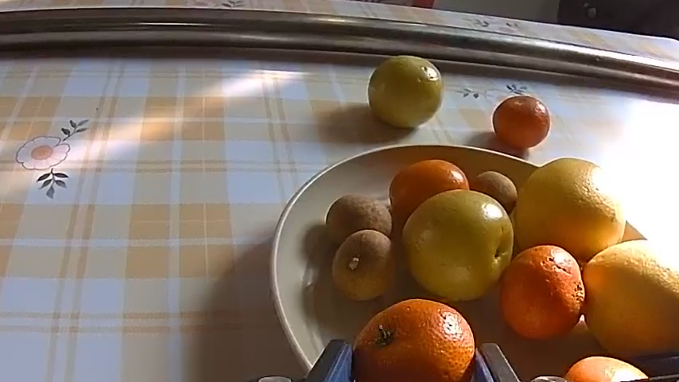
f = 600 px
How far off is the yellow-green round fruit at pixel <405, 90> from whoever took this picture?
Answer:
35.3 cm.
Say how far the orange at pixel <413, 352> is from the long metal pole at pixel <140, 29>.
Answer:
33.6 cm.
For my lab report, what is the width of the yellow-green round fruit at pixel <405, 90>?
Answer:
4.5 cm.
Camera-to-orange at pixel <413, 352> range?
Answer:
14.3 cm.
